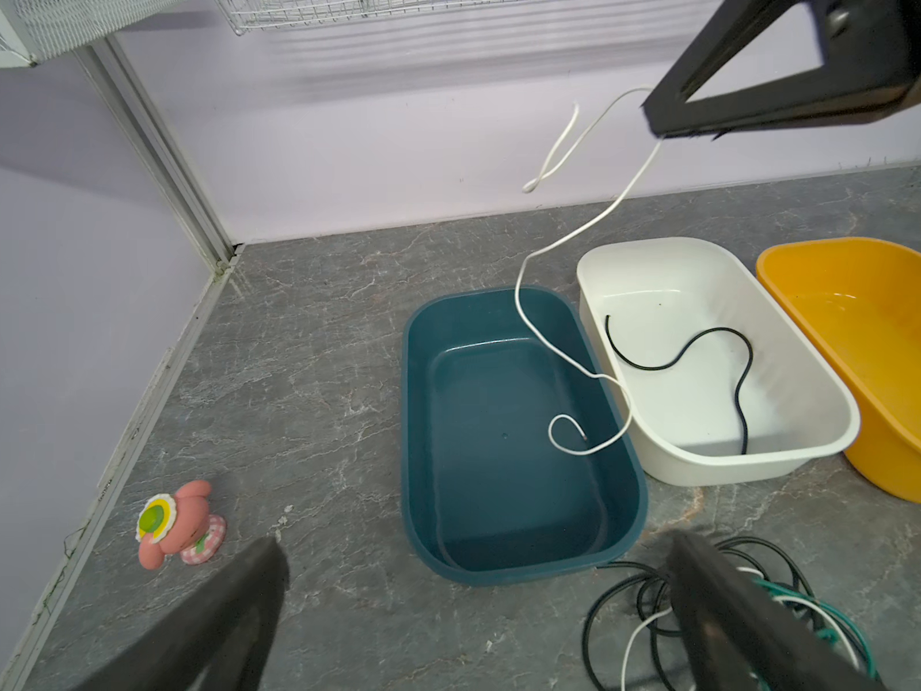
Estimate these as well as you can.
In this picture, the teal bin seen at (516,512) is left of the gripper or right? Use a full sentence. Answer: To grasp the teal bin seen at (516,512), the jaws have to slide right.
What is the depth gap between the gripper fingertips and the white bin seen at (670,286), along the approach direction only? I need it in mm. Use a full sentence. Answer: The gripper's remaining advance to be level with the white bin seen at (670,286) is 368 millimetres.
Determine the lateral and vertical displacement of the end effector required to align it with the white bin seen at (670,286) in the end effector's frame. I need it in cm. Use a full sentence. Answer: The in-plane displacement from the gripper axis to the white bin seen at (670,286) amounts to 24.1 centimetres to the right and 6.3 centimetres down.
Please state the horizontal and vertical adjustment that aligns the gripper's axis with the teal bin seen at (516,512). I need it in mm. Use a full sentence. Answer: The alignment correction needed for the teal bin seen at (516,512) in the tool frame is 42 millimetres to the right and 169 millimetres down.
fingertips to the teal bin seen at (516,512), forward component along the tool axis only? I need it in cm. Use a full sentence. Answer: The forward offset of the teal bin seen at (516,512) from the gripper's fingertips along the gripper's axis is 16.1 centimetres.
